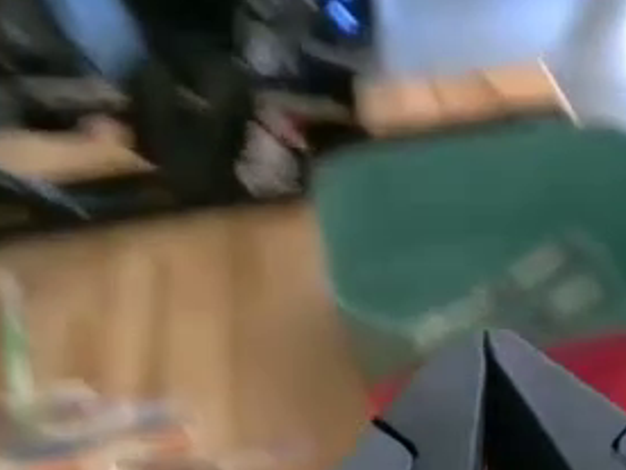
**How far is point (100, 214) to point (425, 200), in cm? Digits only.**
32.4

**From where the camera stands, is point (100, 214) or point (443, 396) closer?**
point (443, 396)

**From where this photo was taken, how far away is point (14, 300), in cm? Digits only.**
70.5

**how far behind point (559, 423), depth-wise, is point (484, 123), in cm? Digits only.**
73.4

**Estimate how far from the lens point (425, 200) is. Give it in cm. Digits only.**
63.6

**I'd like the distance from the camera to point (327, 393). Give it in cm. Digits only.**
58.4

